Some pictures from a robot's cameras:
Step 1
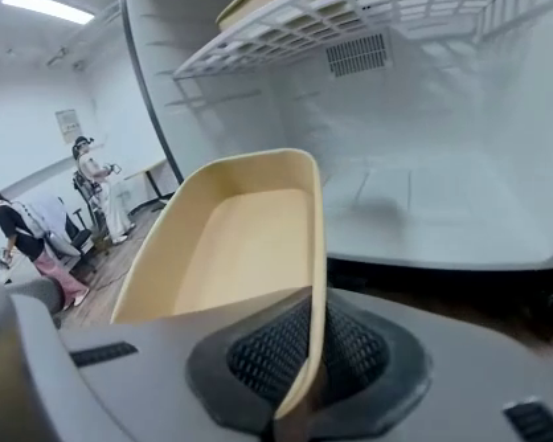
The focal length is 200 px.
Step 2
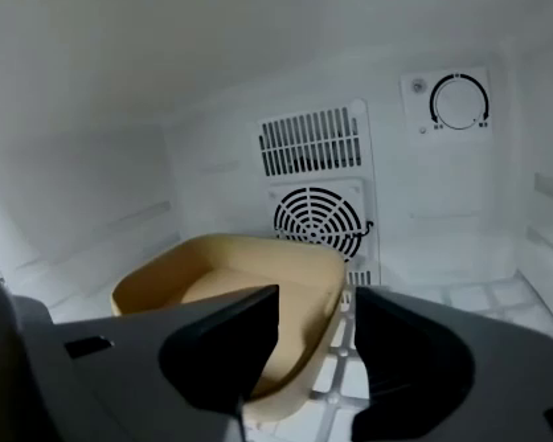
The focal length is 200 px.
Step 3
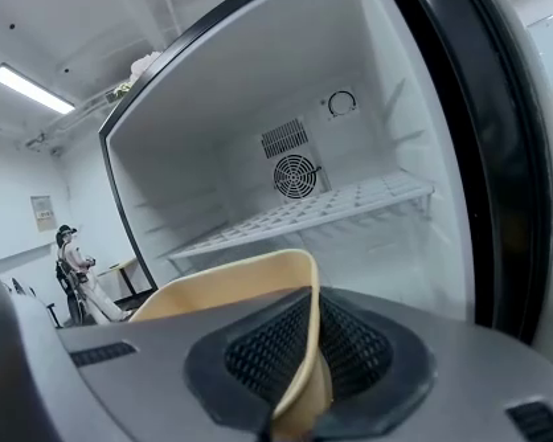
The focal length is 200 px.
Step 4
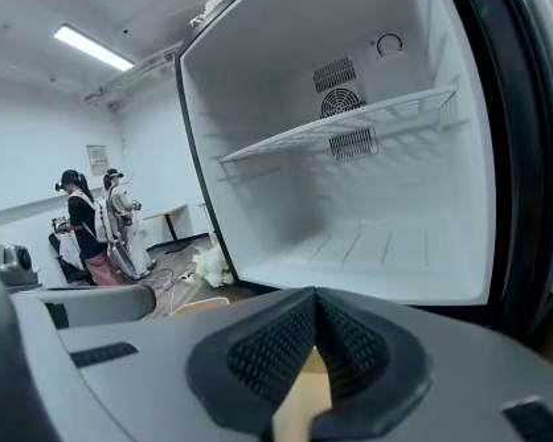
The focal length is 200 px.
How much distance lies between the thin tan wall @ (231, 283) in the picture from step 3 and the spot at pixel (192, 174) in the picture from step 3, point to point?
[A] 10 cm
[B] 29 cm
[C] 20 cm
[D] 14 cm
B
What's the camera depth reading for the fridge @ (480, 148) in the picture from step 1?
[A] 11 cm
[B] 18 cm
B
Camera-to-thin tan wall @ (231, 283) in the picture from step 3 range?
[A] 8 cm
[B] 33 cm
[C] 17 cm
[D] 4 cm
C
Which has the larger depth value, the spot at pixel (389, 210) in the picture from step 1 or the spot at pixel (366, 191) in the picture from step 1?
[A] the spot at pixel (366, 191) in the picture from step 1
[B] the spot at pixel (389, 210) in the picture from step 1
A
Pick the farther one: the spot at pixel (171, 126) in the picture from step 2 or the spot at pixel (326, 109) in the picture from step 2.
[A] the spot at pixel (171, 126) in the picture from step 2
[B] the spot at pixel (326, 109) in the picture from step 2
A
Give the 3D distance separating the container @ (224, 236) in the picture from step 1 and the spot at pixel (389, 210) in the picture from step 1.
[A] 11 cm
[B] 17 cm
B
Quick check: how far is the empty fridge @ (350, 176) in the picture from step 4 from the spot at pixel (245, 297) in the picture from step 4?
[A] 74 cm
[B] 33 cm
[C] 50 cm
B
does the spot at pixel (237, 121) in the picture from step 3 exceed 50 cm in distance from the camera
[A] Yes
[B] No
B
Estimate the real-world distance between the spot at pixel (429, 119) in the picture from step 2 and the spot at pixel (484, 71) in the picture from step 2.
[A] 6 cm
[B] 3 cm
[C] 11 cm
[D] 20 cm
A
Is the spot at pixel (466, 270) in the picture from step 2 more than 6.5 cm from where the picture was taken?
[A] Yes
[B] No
A
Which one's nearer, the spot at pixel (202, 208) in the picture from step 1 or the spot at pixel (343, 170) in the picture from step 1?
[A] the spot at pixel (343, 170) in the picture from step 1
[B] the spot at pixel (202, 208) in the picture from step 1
B
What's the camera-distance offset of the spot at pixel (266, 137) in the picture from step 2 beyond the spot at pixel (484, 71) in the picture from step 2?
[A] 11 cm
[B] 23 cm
A
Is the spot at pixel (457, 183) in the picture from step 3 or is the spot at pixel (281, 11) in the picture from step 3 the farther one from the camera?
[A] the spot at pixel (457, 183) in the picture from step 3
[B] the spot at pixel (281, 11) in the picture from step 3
B
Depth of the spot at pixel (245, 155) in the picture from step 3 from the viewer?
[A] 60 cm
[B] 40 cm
B
